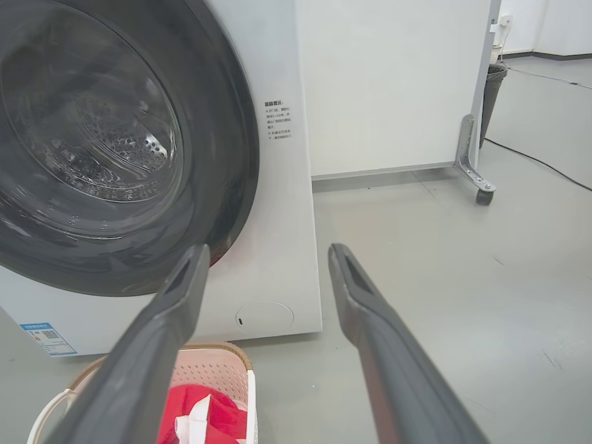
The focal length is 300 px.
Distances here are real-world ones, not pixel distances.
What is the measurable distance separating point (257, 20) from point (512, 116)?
1.74 meters

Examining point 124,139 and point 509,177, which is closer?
point 124,139

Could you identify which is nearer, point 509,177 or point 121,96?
point 121,96

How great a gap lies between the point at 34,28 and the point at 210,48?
0.20 m

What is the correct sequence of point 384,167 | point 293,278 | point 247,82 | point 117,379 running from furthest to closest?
point 384,167
point 293,278
point 247,82
point 117,379

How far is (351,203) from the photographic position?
1.06 metres

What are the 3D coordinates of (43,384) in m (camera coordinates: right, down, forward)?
(-0.514, 0.329, 0.550)

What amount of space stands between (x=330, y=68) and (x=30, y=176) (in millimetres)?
754

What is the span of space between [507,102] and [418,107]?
4.292 ft

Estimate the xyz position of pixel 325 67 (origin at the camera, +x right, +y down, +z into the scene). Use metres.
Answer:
(0.081, -0.427, 0.875)

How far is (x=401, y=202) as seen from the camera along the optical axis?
3.339ft

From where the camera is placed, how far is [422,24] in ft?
2.74

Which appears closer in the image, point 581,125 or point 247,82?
point 247,82

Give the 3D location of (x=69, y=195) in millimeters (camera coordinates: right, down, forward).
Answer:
(-336, -41, 432)

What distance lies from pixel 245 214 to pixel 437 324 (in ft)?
1.45

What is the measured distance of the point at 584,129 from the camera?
1333 mm

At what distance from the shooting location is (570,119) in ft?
4.80

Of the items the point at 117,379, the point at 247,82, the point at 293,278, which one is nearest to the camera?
the point at 117,379

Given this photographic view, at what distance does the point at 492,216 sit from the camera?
880 mm

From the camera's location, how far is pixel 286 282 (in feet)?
1.64

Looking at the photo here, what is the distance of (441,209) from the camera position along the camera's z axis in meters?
0.94

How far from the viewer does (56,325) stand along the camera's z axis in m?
0.52

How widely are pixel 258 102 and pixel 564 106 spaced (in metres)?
1.98
